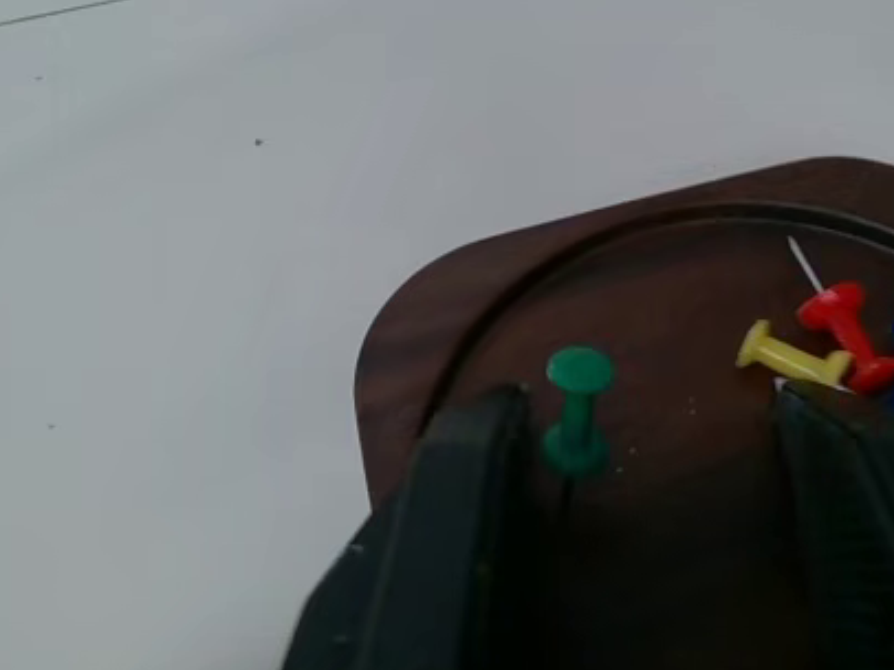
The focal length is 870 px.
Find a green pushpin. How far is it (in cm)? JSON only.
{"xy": [582, 371], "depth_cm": 9.7}
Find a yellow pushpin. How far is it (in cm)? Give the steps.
Location: (762, 349)
Endpoints: (745, 342), (848, 364)
Apparent size = √((848 − 745)² + (364 − 342)²) = 105 px
Actual size ≈ 1.4 cm
Depth = focal length × actual size ÷ apparent size = 870 × 1.4 ÷ 105 = 11.6 cm
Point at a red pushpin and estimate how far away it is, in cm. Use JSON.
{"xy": [831, 309], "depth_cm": 11.9}
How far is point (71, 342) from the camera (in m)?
0.135
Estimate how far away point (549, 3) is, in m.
0.183
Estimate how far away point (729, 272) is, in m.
0.128
